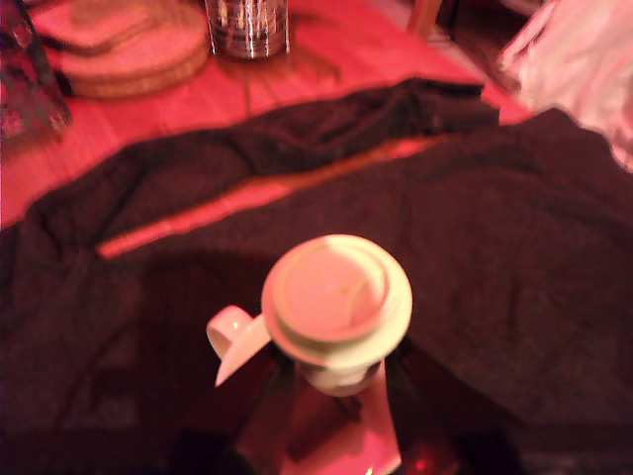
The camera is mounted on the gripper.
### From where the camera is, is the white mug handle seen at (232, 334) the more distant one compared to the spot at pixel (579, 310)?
No.

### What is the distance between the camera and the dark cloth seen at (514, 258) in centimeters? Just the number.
31.3

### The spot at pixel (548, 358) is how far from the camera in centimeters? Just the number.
26.4

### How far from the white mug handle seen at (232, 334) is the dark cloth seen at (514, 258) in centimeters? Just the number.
21.0

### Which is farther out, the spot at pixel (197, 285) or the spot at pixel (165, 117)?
spot at pixel (165, 117)

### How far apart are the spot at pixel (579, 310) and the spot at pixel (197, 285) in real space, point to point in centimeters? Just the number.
24.7

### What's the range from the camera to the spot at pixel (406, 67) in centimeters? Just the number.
49.7

